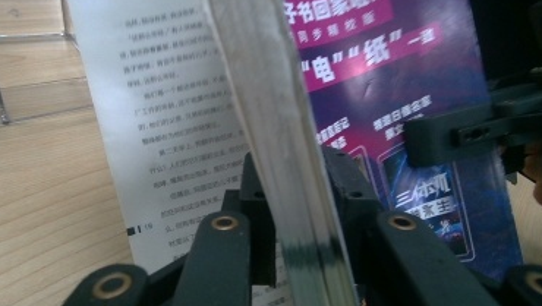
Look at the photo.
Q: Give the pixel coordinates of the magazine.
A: <390, 90>
